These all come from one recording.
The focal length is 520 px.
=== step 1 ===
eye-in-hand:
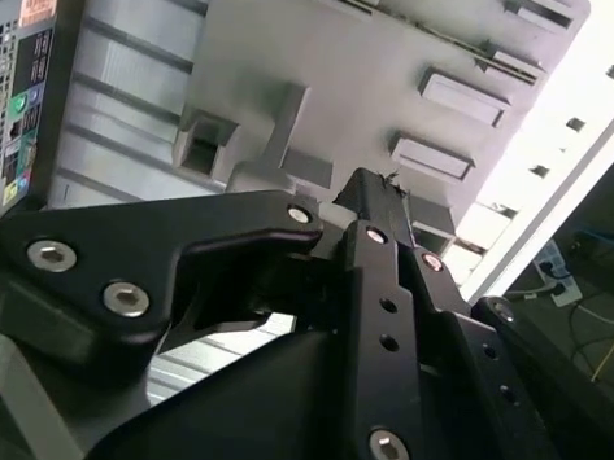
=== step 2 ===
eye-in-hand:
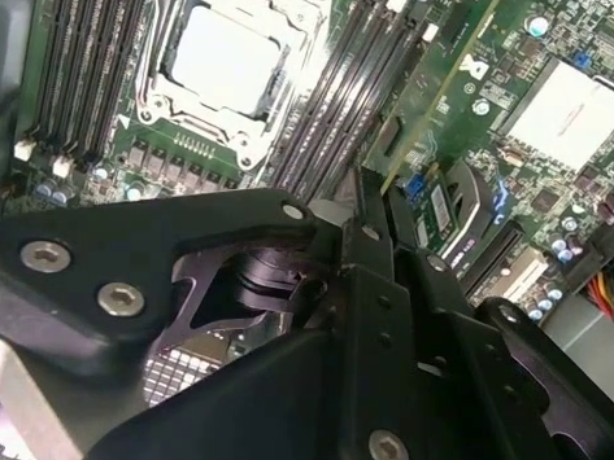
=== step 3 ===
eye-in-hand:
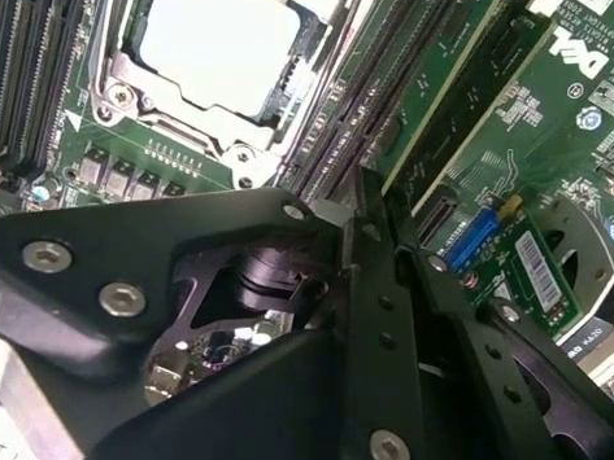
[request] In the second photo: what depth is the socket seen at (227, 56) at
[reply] roughly 24.2 cm
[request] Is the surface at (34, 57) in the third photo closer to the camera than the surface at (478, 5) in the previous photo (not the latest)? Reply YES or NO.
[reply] YES
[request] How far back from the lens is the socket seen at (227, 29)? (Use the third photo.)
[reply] roughly 16.1 cm
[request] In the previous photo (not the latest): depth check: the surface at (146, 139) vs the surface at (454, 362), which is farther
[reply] the surface at (146, 139)
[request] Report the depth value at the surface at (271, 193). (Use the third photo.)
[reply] roughly 11.8 cm
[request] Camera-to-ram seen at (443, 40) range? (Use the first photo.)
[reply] roughly 31.3 cm
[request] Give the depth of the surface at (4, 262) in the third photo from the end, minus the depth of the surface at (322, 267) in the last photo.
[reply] -4.6 cm
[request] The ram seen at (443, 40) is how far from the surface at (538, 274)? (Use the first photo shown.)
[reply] roughly 119.9 cm
